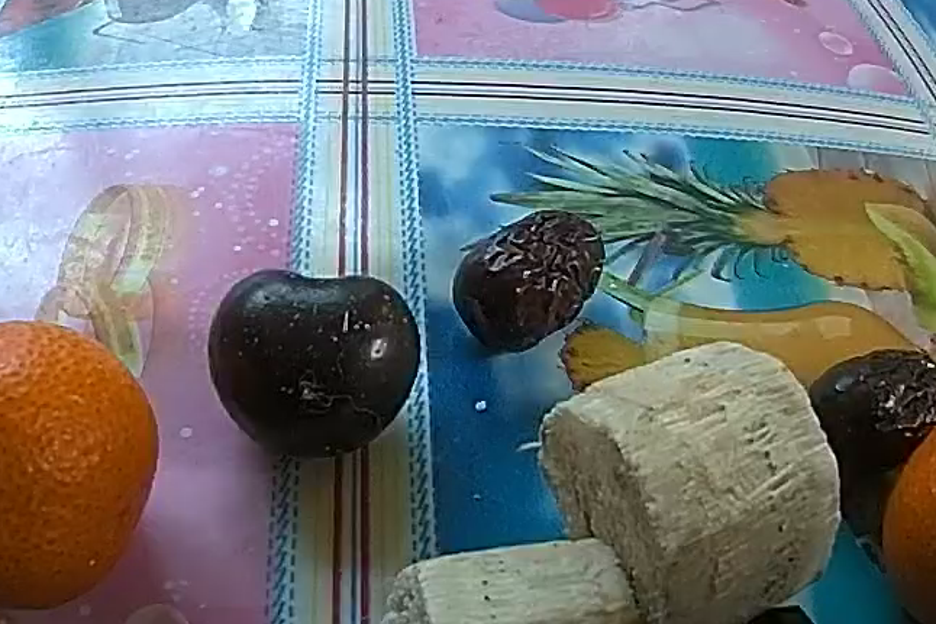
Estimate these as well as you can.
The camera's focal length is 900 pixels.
Q: A speaker who always confuses left and right asks for 'the left one' of the red date and the orange at (25, 481) in this picture. Which do they actually want, the red date or the orange at (25, 481)? Format: JSON
A: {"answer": "the red date"}
Q: Which half of the photo could be discarded by mistake without losing the orange at (25, 481), left or right? Format: JSON
A: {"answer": "right"}
Q: Asked to hand over the right-hand one of the two as seen in the picture, which would you give, the red date or the dark plum? Format: JSON
A: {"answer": "the red date"}
Q: With the camera held level facing south, which way from centre lies the dark plum, east or west? Format: JSON
A: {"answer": "east"}
